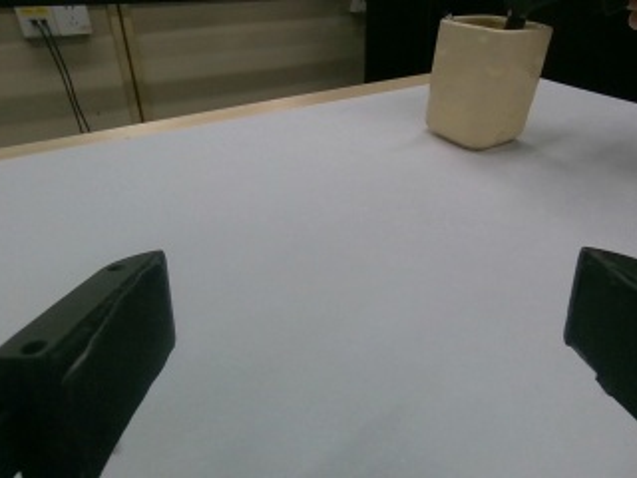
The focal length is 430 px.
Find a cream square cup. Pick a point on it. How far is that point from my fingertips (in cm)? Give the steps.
Where the fingertips would meet: at (363, 268), depth ≈ 11.4 cm
Cream square cup: at (488, 56), depth ≈ 36.7 cm
Forward = object depth − fingertip depth = 36.7 − 11.4 = 25.3 cm
Right of the fingertips ≈ 12.9 cm
Down from the fingertips ≈ -16.4 cm
Straight-line distance = √(forward² + right² + down²) = √(25.3² + 12.9² + (-16.4)²) = 32.8 cm
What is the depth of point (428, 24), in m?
1.205
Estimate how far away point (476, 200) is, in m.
0.341
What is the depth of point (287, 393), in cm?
19.1
